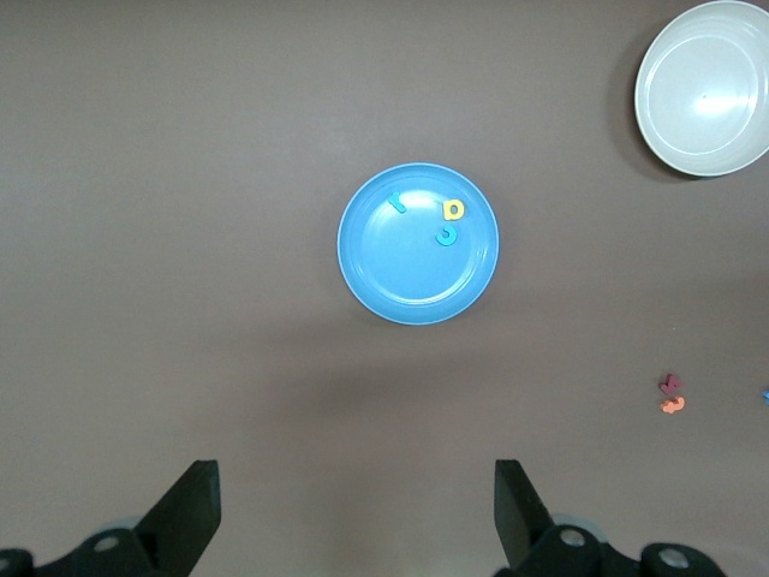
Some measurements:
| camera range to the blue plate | 585 millimeters |
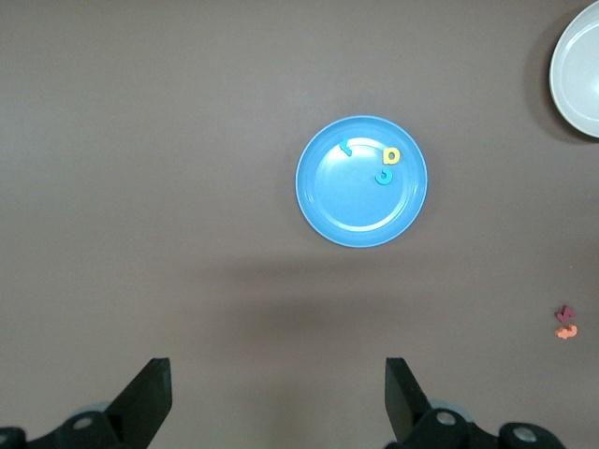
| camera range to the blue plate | 561 millimeters |
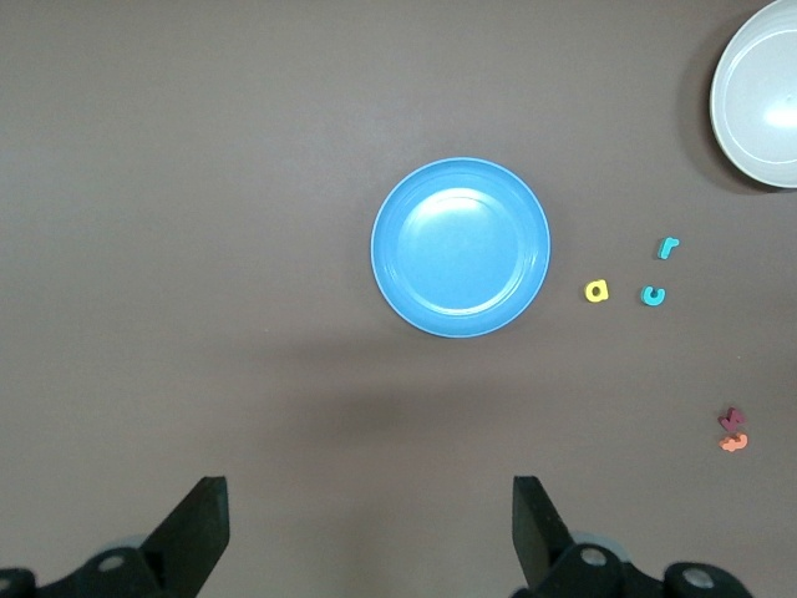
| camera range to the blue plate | 546 millimeters |
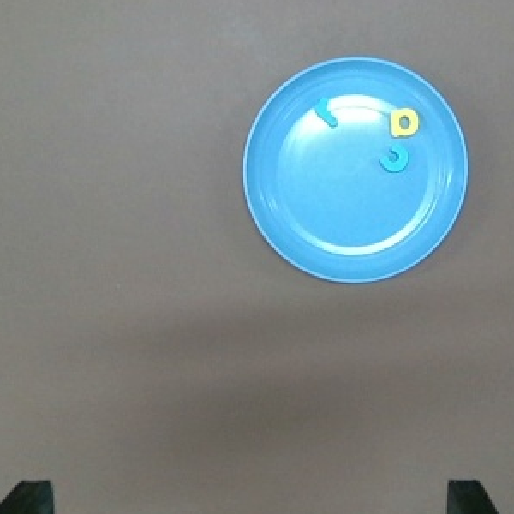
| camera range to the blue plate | 599 millimeters |
